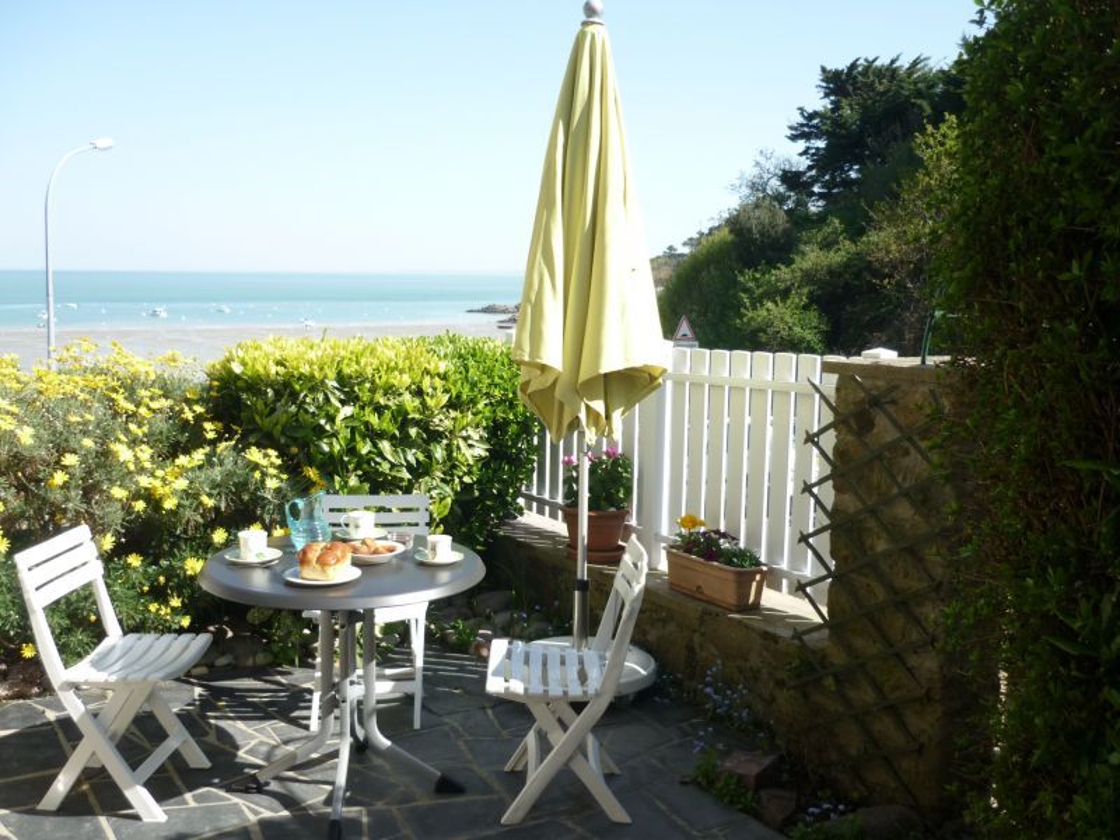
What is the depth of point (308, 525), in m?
4.098
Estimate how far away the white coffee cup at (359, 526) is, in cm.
429.3
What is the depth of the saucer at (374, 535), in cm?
437.1
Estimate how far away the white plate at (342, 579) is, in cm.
366.2
